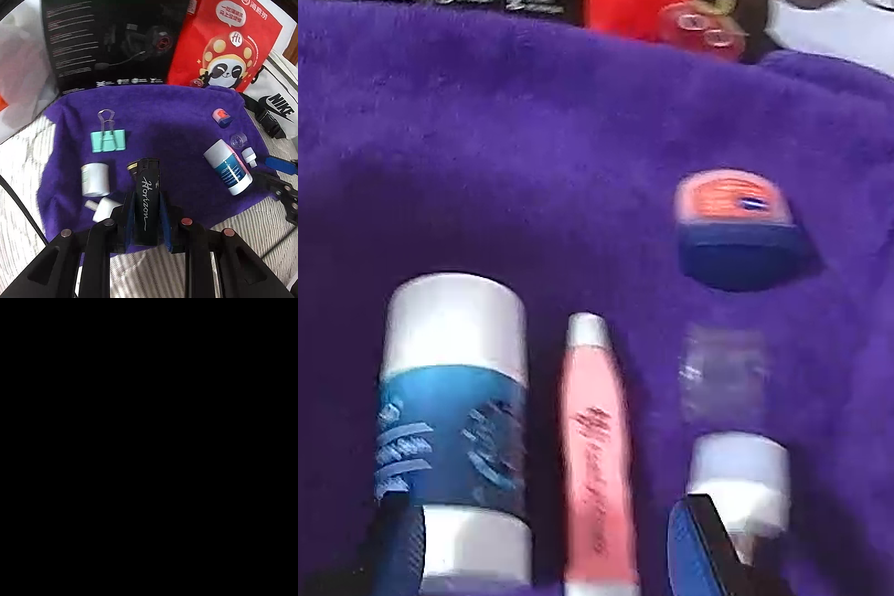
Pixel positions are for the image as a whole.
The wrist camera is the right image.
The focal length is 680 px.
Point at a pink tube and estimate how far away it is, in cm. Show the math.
Pixel: (598, 470)
Edge pixels: (563, 481), (630, 478)
Apparent span = √((630 - 563)² + (481 - 478)²) = 67 px
True span ≈ 1.7 cm
Distance from the camera = focal length × true span / apparent span = 680 × 1.7 / 67 = 17.3 cm
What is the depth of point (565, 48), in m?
0.224
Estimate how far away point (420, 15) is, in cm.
23.7
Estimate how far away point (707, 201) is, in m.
0.198
